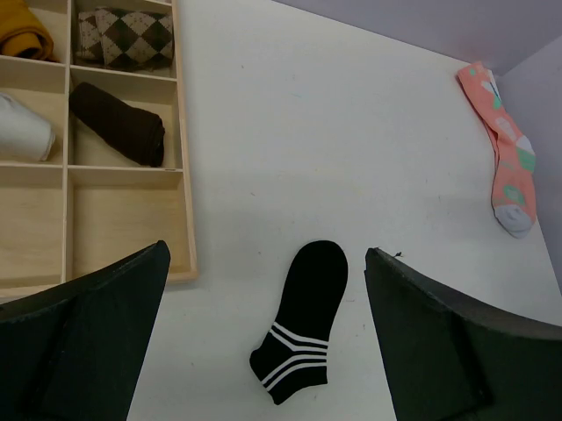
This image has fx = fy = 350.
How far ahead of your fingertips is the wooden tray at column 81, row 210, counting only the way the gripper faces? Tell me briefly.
142 millimetres forward.

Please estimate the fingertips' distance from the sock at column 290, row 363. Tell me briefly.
Close to 291 millimetres.

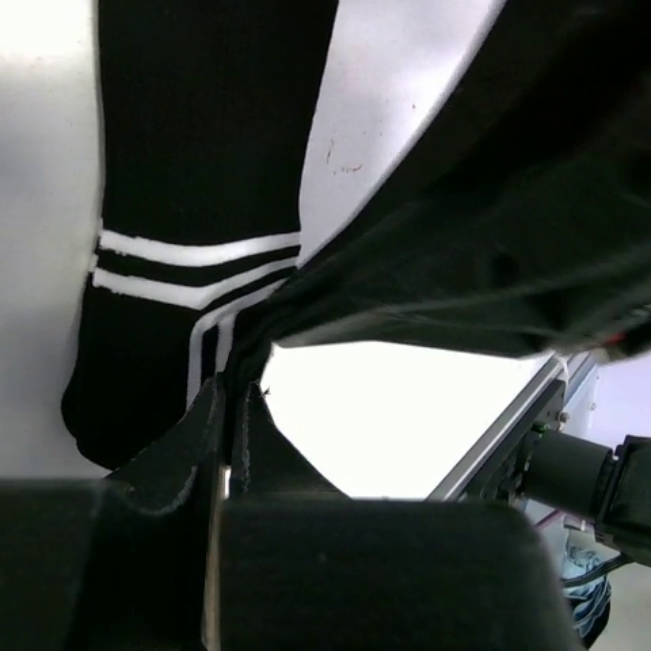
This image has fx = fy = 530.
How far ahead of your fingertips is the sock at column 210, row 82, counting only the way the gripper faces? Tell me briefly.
65 millimetres forward.

